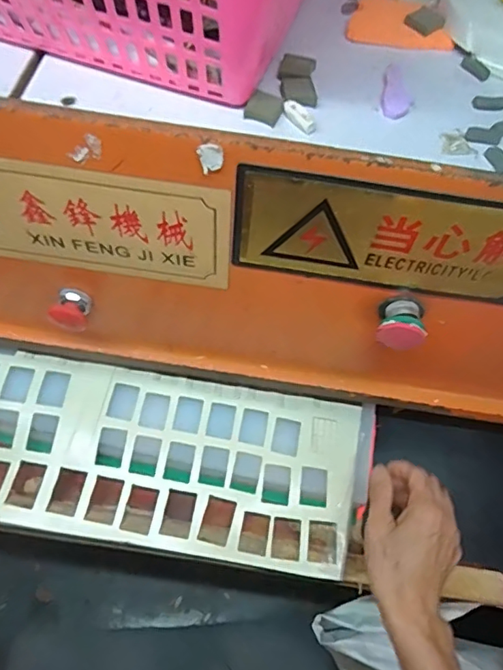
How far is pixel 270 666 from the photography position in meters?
1.25

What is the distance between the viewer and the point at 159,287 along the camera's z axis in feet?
2.09

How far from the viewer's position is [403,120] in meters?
0.38

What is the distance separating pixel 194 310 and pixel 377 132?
0.33m

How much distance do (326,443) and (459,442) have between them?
0.18 meters

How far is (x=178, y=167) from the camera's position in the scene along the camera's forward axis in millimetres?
359

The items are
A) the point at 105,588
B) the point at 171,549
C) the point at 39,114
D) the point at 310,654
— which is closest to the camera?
the point at 39,114

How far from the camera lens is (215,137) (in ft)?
1.11

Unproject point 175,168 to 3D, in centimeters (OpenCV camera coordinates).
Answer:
(-5.2, -11.5, 36.1)

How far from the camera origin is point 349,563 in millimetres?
569

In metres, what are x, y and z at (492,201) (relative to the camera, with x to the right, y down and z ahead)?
(0.159, -0.088, 0.345)

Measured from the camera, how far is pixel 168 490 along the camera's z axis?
57.5cm

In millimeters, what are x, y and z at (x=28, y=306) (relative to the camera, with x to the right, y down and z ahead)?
(-291, -38, 680)

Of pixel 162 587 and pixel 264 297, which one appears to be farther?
pixel 162 587

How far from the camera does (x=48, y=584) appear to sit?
55.14 inches

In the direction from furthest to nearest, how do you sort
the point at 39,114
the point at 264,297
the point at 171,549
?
the point at 264,297
the point at 171,549
the point at 39,114

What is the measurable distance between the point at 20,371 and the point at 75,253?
0.737 feet

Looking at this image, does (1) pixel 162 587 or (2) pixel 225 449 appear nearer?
(2) pixel 225 449

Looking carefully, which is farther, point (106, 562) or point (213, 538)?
point (106, 562)

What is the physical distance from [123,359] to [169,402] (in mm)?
73

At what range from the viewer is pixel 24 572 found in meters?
1.40

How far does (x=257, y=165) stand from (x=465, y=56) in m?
0.21

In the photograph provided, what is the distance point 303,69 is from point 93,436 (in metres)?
0.43
